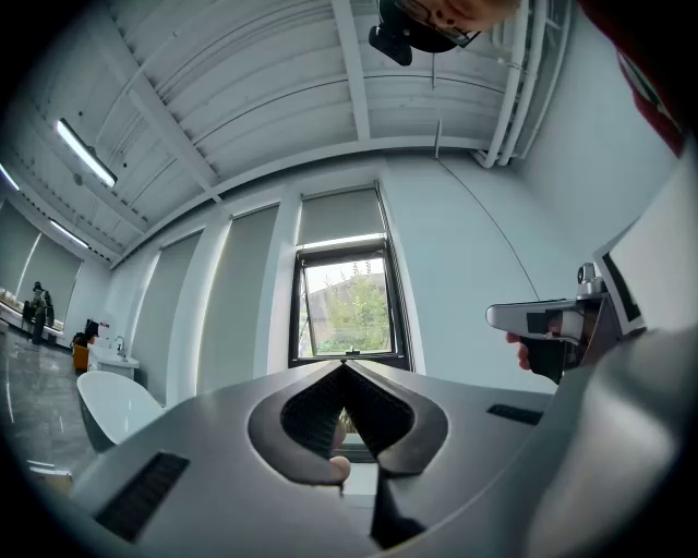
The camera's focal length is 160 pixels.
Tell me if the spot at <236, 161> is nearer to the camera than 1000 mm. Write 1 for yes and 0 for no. 0
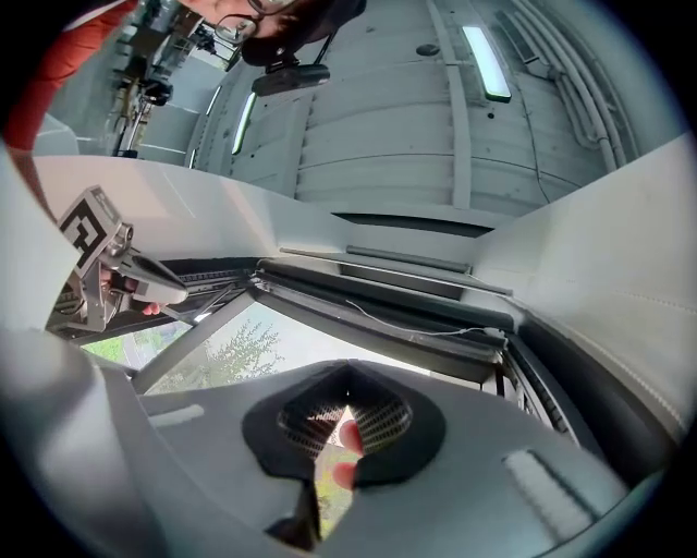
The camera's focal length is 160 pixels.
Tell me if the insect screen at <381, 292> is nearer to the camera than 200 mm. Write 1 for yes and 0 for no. 0
